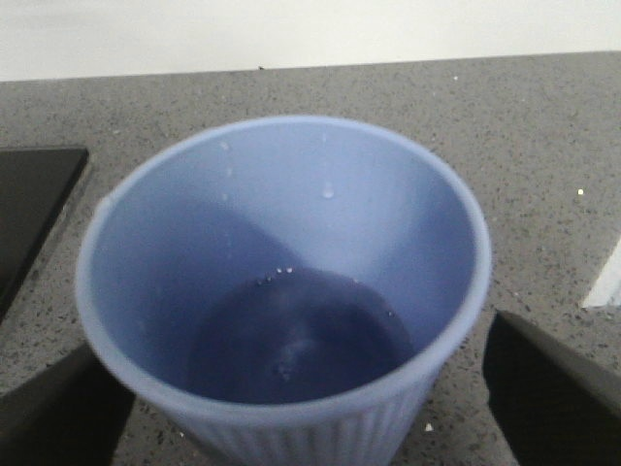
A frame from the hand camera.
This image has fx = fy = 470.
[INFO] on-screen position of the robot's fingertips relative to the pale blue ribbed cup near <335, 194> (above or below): below
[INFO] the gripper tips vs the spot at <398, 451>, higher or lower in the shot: higher
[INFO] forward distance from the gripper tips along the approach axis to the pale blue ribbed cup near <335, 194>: 28 mm
